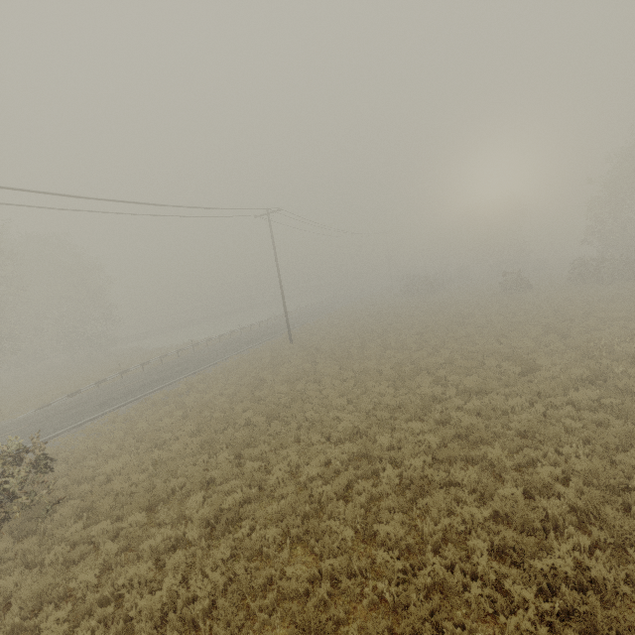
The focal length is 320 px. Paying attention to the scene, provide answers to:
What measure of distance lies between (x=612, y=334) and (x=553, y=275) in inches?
1221

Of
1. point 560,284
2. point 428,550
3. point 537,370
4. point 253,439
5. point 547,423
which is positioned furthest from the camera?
point 560,284

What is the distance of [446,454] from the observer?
8.77 m

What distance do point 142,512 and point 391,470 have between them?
6.91m

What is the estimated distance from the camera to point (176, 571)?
6879 mm

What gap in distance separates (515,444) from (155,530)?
10.2 metres

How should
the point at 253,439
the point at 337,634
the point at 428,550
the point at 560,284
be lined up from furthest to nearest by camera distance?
the point at 560,284 → the point at 253,439 → the point at 428,550 → the point at 337,634

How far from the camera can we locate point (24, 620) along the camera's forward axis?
6.64 meters

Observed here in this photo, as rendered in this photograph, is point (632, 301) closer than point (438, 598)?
No

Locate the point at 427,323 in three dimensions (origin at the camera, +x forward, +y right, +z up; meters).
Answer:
(26.98, 9.32, -0.55)

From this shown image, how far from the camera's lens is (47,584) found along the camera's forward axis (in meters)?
7.01

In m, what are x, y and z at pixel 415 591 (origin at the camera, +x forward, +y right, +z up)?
(5.61, 1.73, -4.85)

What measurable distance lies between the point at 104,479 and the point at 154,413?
6.36 metres

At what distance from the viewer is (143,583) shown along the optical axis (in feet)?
22.2

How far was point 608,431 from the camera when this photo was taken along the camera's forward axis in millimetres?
8664

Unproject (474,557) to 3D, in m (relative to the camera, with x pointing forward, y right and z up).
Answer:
(5.78, 2.86, -4.36)

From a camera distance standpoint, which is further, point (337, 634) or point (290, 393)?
point (290, 393)

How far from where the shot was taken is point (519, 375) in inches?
561

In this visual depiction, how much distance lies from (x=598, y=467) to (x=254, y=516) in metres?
8.36

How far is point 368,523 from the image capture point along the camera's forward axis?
24.0ft

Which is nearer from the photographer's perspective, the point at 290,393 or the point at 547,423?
the point at 547,423
